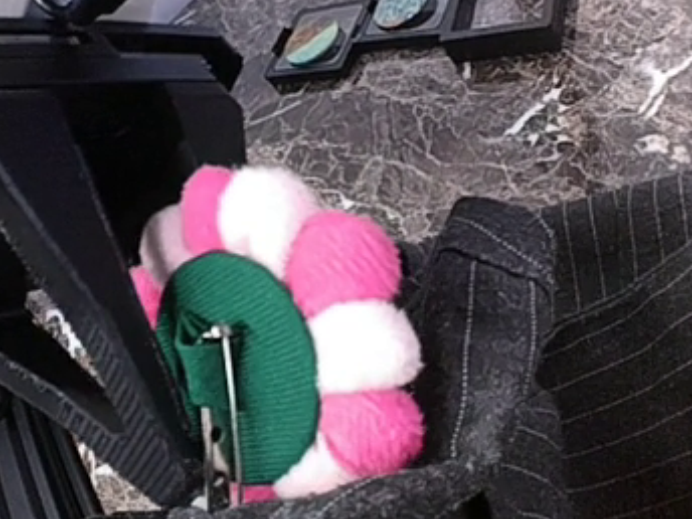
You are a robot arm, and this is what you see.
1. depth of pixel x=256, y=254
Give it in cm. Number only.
11.3
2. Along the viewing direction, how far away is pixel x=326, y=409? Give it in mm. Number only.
106
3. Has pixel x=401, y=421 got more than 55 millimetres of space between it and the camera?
yes
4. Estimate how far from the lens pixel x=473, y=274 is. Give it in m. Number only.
0.135
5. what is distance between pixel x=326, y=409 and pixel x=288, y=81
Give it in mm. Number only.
390
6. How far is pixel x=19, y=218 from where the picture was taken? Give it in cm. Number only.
11.1
